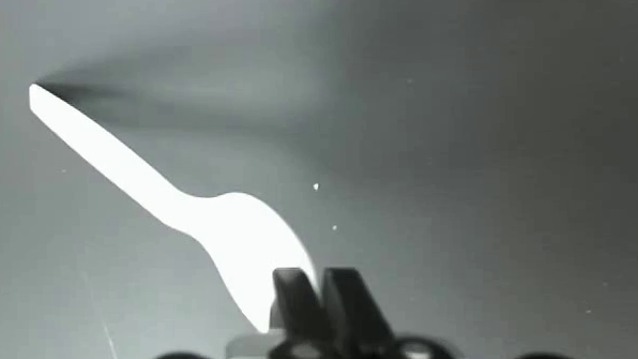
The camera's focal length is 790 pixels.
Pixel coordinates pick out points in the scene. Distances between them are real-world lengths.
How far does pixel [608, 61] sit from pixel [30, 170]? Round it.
18 cm
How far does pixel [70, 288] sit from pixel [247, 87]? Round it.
10 cm
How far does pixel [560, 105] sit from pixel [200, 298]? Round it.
13 cm
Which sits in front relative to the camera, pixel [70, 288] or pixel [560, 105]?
pixel [560, 105]
